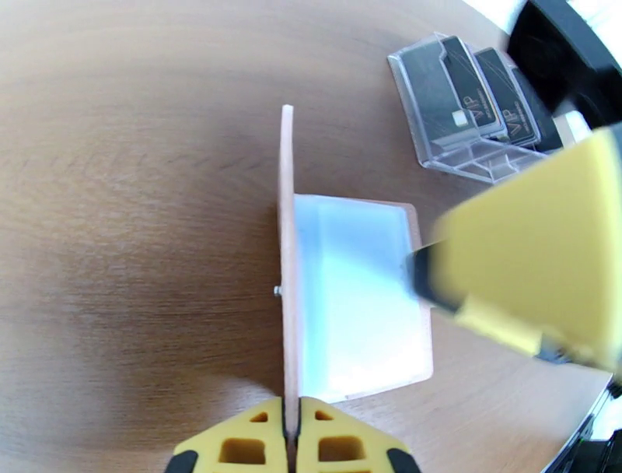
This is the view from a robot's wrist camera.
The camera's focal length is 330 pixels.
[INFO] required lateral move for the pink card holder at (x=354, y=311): right
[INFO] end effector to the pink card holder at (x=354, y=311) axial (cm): 6.4
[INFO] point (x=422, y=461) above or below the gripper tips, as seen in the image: below
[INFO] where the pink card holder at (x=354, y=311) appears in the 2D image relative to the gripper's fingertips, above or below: above
